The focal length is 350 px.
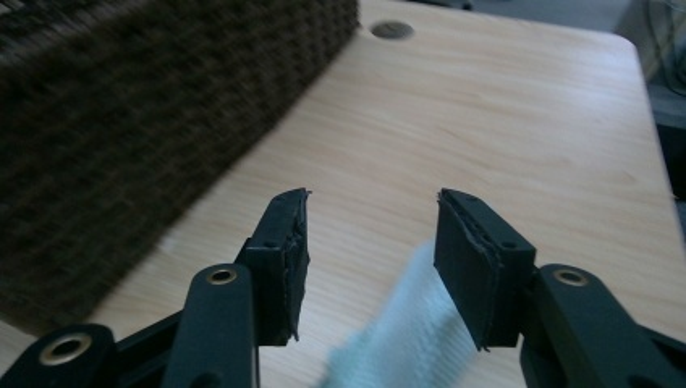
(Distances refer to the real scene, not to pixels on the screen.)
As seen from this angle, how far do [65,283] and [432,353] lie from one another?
18.0 centimetres

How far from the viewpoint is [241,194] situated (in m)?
0.240

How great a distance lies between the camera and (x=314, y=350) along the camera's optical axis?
0.174m

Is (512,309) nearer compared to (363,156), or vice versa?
(512,309)

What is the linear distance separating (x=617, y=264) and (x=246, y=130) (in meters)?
0.251

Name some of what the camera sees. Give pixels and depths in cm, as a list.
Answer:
- pale blue-white cloth [403,340]: 17.6 cm

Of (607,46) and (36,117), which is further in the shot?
(607,46)

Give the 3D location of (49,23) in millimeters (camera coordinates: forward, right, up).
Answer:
(133, -112, 65)

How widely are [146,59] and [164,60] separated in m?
0.010

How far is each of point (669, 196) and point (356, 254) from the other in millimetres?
216

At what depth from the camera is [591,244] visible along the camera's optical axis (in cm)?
21.1

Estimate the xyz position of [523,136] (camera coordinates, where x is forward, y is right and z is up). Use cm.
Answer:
(27.7, 14.3, 4.5)

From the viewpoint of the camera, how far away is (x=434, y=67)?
1.142 feet

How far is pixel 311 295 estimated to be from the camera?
193mm

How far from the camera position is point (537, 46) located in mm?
373

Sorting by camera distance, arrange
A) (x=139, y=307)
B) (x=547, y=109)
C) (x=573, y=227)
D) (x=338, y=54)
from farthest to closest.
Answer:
(x=338, y=54) > (x=547, y=109) > (x=573, y=227) > (x=139, y=307)

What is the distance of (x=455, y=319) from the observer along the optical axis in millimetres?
181

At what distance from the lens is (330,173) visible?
253mm
